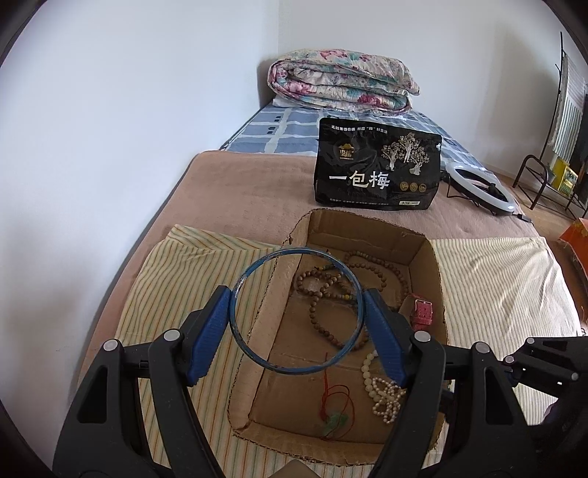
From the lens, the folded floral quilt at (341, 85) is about 0.895 m away.
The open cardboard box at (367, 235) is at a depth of 0.289 m.
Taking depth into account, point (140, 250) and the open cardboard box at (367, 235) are 0.342 m apart.
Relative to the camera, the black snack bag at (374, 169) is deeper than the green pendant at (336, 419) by 0.209 m.
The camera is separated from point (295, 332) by 0.226 m.
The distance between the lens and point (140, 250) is 0.300 m.
